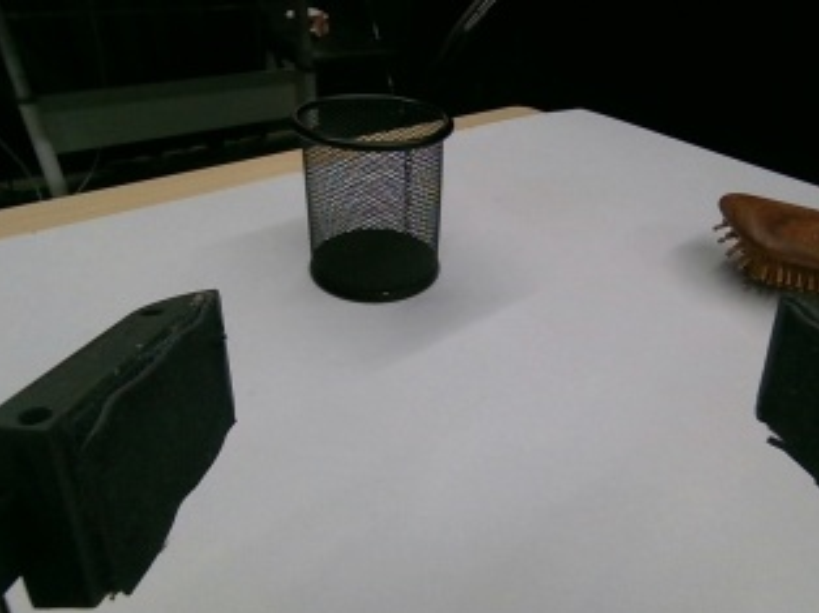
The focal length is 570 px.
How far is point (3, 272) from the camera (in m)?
0.338
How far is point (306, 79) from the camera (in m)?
1.749
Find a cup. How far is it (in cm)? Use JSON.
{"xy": [376, 267], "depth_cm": 32.7}
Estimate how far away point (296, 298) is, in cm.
33.8
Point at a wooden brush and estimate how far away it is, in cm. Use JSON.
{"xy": [802, 249], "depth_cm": 35.2}
